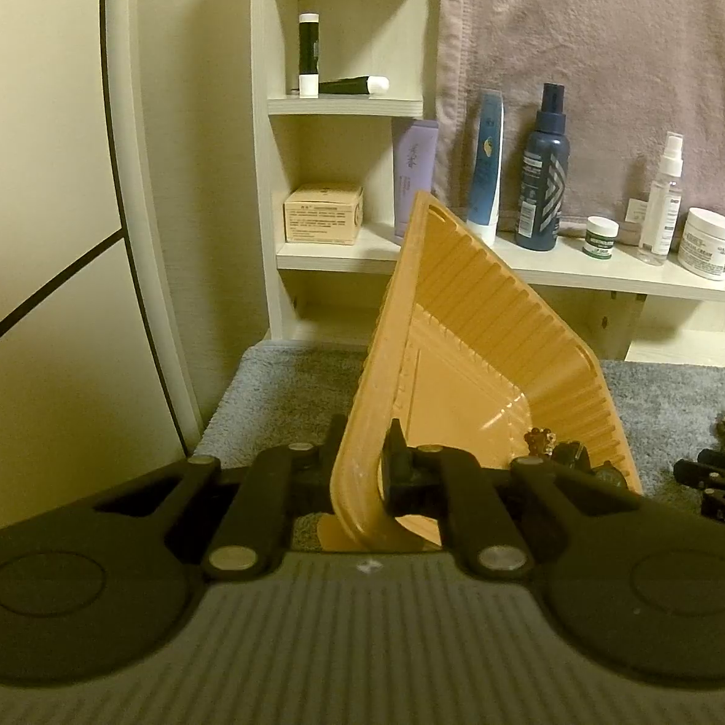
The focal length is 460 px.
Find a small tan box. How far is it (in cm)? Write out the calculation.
Location: (320, 213)
Edge pixels: (284, 212), (361, 214)
Size in the image = √((361 − 284)² + (214 − 212)²) = 77 px
Physical size ≈ 6.8 cm
Distance = focal length × physical size ÷ size in the image = 460 × 6.8 ÷ 77 = 40.6 cm
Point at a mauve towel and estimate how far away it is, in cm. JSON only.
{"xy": [665, 30], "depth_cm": 30.6}
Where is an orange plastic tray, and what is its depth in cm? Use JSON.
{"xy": [470, 360], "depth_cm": 35.9}
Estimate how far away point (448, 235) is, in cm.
33.6
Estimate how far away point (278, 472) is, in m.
0.087
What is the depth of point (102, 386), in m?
0.409
